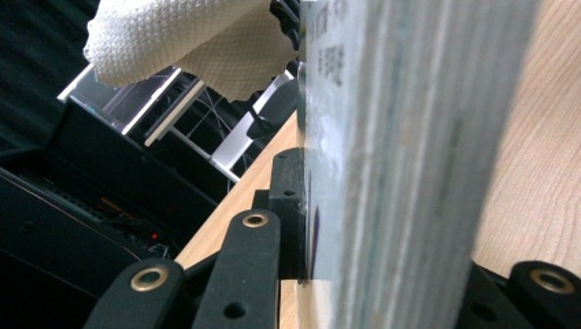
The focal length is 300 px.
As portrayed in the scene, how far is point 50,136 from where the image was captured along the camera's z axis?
1630mm

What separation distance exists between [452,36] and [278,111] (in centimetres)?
125.9

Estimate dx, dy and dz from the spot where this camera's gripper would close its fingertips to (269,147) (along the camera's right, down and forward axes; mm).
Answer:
(-48, -40, 434)

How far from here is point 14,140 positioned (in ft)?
5.321

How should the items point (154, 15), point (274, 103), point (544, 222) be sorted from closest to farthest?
1. point (154, 15)
2. point (544, 222)
3. point (274, 103)

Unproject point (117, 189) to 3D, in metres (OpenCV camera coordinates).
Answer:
(-1.024, 0.147, 1.750)

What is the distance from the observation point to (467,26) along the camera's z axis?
0.111 feet

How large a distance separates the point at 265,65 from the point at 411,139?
0.146 m

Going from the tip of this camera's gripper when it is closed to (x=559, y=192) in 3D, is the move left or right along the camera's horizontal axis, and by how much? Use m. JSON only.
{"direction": "right", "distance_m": 0.136}

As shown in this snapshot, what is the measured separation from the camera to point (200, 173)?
1.897 meters

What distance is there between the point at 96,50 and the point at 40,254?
4.887 feet

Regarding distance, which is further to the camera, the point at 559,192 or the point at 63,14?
the point at 63,14

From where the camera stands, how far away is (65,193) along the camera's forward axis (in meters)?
1.676

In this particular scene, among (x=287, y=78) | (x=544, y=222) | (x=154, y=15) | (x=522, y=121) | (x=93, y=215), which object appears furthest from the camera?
(x=287, y=78)

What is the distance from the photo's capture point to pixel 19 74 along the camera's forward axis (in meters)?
1.635

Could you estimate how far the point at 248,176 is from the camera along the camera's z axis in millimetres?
526

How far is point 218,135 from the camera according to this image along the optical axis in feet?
6.900

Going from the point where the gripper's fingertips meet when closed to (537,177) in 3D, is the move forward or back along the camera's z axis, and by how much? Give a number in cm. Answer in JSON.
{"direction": "forward", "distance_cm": 5.9}

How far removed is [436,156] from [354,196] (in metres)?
0.011

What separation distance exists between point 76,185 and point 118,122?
44.6 centimetres

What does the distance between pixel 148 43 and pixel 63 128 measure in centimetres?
183.0

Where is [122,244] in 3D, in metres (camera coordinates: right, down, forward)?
(-0.769, 0.365, 1.356)

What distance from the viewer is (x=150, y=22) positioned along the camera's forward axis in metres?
0.123

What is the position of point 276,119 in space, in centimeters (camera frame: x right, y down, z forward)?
(-5.9, -18.5, 122.3)

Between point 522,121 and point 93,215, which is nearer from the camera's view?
point 522,121

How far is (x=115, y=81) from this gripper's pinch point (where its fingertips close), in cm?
11.2

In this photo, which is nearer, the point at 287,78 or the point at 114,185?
the point at 114,185
